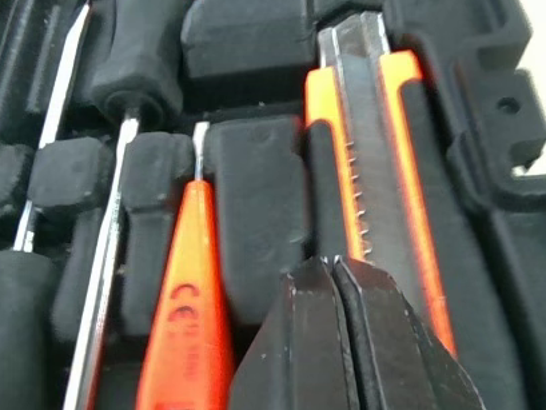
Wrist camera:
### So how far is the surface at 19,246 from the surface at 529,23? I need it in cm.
12.7 centimeters.

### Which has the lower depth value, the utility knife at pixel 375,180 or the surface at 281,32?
The utility knife at pixel 375,180.

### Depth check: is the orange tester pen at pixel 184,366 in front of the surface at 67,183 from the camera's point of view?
Yes.

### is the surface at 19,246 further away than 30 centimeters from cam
No.

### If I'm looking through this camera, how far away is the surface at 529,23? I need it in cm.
12.2 centimeters.

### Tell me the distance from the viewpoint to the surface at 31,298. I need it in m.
0.111 meters.

